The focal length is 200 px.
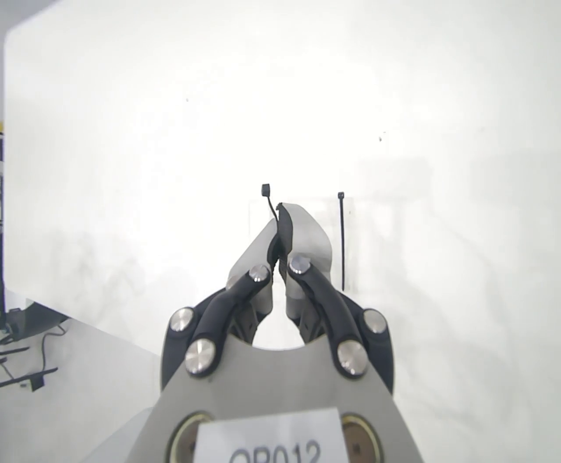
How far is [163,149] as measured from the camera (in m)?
0.27

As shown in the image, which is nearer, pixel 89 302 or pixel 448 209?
pixel 448 209

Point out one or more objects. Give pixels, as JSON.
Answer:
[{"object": "black zip tie", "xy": [270, 200]}]

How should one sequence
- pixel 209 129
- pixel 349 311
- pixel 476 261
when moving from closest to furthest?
pixel 349 311
pixel 476 261
pixel 209 129

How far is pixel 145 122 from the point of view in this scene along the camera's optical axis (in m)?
0.28

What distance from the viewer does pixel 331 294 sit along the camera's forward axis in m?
0.07

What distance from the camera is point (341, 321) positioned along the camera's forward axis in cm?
6.5

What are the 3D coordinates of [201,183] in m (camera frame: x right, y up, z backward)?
(-0.124, 0.044, -0.256)

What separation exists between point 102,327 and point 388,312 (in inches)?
18.19

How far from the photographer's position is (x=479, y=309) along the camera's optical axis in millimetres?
158

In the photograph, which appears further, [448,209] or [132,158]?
[132,158]

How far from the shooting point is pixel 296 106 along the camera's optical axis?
0.684 ft

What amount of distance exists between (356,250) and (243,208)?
136 mm

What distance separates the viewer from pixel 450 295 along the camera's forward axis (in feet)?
0.54

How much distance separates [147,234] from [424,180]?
0.36 m

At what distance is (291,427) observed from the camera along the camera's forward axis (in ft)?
0.15

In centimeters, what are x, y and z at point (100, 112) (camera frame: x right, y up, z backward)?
(-30.5, 16.3, -30.5)

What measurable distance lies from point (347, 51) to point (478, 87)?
115mm
